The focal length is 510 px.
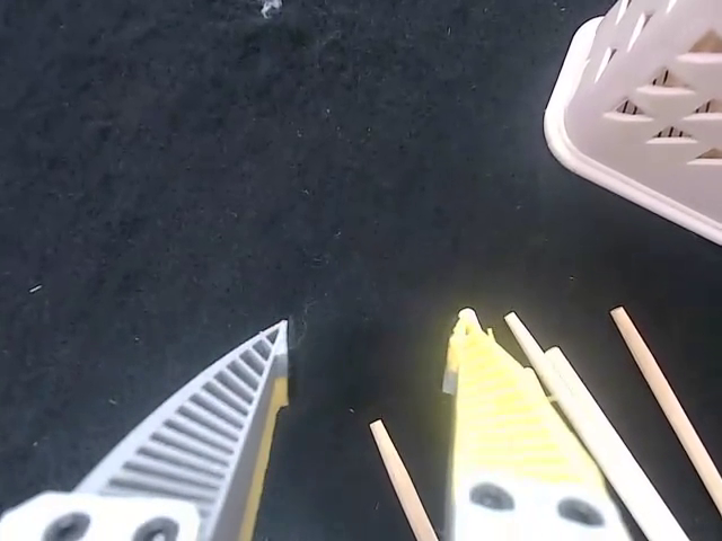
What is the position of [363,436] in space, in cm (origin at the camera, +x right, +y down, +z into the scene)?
(0.5, 5.3, 15.8)

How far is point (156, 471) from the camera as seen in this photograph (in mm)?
85

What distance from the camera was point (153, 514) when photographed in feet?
0.233

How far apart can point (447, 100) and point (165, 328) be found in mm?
127

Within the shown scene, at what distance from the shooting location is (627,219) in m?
0.189

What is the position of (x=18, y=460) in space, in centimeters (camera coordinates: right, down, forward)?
(-9.2, 5.5, 14.3)

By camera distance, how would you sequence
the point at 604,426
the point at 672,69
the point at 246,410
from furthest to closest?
1. the point at 604,426
2. the point at 672,69
3. the point at 246,410

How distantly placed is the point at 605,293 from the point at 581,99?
68 millimetres

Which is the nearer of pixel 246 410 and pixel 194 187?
pixel 246 410

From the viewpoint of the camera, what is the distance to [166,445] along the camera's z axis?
9.0 centimetres

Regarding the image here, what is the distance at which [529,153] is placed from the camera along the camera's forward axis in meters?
0.190

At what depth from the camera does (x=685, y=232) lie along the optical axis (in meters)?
0.191

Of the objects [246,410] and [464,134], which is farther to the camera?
[464,134]

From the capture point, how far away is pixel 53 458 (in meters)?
0.145

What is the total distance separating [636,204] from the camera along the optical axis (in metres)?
0.191

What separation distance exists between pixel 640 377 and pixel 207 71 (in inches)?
7.16

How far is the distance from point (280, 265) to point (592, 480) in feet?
0.362

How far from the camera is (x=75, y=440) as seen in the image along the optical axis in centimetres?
14.7

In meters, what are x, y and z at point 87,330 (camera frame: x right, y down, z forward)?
(-0.078, 0.020, 0.154)

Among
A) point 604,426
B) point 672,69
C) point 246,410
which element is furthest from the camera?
point 604,426

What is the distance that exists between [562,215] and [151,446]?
15.5 centimetres

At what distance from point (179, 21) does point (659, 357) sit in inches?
8.05

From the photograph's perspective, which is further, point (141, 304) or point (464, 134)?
point (464, 134)
